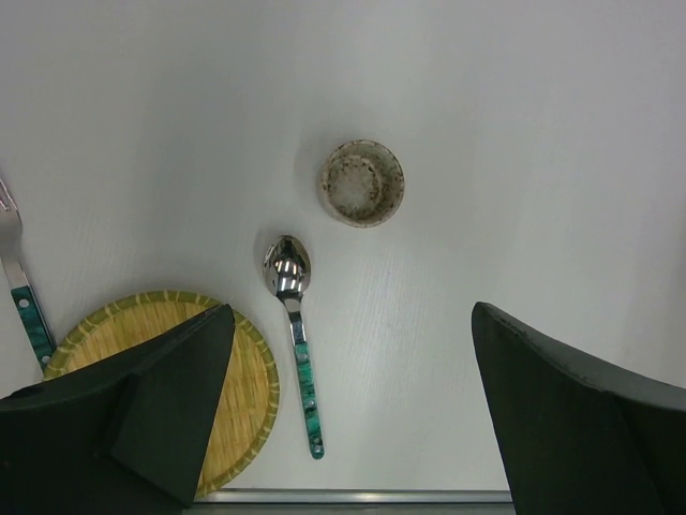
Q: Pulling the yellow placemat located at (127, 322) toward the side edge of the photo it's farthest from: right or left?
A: right
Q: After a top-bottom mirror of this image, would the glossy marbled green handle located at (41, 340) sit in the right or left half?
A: left
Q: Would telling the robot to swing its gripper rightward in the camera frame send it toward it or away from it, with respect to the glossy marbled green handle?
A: away from it
